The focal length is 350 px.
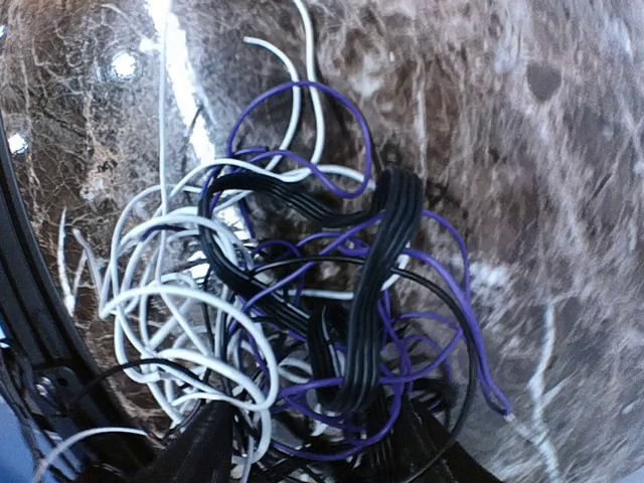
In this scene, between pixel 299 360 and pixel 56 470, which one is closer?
pixel 299 360

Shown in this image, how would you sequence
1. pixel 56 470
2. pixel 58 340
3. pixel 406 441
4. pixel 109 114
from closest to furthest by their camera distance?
pixel 406 441
pixel 109 114
pixel 58 340
pixel 56 470

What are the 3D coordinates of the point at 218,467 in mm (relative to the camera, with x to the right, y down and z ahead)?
(-26, 63, 80)

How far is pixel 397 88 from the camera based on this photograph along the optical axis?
0.353 feet

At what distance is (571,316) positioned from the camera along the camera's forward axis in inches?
4.74

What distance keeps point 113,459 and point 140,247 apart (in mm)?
151

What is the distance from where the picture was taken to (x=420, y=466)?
71 mm

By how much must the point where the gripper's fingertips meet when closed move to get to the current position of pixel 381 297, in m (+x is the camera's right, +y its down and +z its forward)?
(0.025, -0.031, 0.032)

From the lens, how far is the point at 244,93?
113 millimetres

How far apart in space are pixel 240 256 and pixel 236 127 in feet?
0.149

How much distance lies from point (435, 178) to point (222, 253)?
77 millimetres

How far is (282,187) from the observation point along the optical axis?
0.116 m

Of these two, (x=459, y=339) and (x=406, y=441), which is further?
(x=459, y=339)

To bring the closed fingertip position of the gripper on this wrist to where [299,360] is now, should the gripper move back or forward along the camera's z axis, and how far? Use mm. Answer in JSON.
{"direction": "forward", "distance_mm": 38}

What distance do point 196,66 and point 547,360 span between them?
0.193m

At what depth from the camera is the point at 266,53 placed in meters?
0.109

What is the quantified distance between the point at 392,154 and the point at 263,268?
6.0 cm

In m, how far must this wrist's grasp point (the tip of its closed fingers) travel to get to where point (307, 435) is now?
0.068

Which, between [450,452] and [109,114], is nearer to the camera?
[450,452]

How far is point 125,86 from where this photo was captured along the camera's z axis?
116mm

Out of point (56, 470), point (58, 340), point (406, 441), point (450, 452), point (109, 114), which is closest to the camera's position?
point (450, 452)

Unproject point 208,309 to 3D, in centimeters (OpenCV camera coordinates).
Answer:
(-4.2, 2.7, 13.4)

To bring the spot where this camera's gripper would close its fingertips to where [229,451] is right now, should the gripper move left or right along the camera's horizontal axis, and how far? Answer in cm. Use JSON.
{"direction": "left", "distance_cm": 2.6}

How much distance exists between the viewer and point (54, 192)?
132 mm

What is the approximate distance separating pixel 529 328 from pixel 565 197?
2.22 inches

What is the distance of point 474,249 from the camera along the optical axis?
119mm

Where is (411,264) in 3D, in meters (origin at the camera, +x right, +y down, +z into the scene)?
(0.036, 0.008, 0.122)
